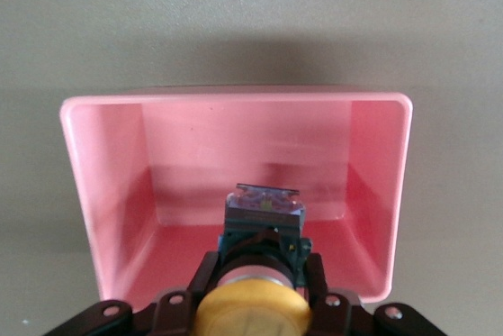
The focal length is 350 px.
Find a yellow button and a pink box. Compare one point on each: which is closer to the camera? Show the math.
Yellow button: pixel (255, 319), depth ≈ 10.6 cm
Pink box: pixel (158, 155), depth ≈ 22.2 cm
Comparison: 10.6 < 22.2
Closer: yellow button
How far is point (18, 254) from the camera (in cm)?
23.5
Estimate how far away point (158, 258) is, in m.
0.209
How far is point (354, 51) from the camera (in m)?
0.214
